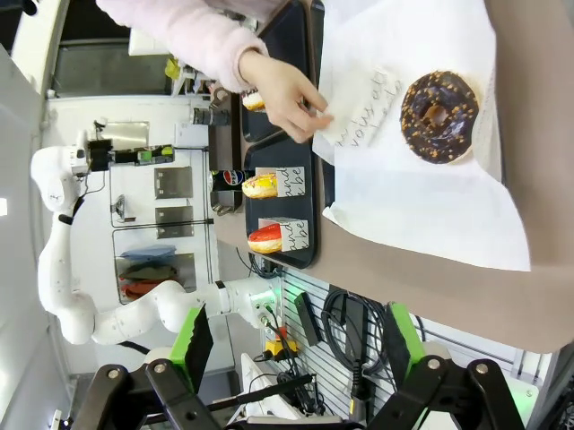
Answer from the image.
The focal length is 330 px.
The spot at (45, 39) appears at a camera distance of 2.64 meters.
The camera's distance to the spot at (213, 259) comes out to 3.84 meters.
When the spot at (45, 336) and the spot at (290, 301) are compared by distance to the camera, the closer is the spot at (290, 301).
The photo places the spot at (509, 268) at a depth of 0.23 meters.
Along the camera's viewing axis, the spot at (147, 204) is 3.53 meters out.
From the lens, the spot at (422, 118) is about 0.28 meters away.
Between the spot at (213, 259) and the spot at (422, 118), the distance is 3.71 meters.
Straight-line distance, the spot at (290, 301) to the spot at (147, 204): 3.06 meters.
